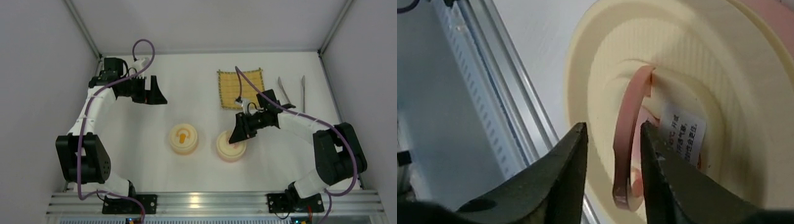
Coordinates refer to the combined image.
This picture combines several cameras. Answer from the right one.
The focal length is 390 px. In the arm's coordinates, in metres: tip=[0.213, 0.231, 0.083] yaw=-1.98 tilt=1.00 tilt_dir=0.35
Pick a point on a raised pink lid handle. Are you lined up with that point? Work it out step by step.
Raised pink lid handle: at (624, 133)
Going straight down, the gripper lands at: (720, 95)
Offset right in the image ≈ 0.019 m, ignoring height (the point only appears left of the landing spot because of the viewpoint)
Offset up in the image ≈ 0.006 m, ignoring height (the point only appears below the landing spot because of the viewpoint)
Image right, in the arm's axes = (cos(yaw), sin(yaw)) = (cos(-1.98), sin(-1.98)) = (-0.398, -0.917)
Image up, in the arm's axes = (-sin(yaw), cos(yaw)) = (0.917, -0.398)
Move = offset right · image right + offset up · image up = 0.019 · (-0.398, -0.917) + 0.006 · (0.917, -0.398) = (-0.002, -0.020) m
Goal = tip + move = (0.213, 0.231) + (-0.002, -0.020) = (0.211, 0.211) m
Length of the move = √((-0.002)² + (-0.020)²) = 0.02010 m
Lined up (within 0.02 m)? 0.02010 ≥ 0.02, so no
